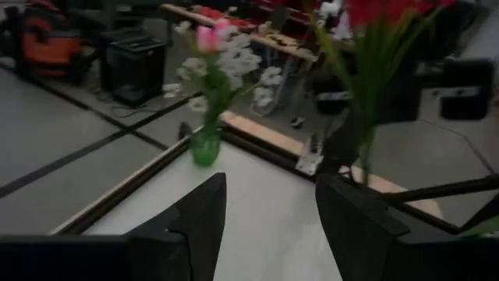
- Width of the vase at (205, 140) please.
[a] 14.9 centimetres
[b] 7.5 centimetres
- b
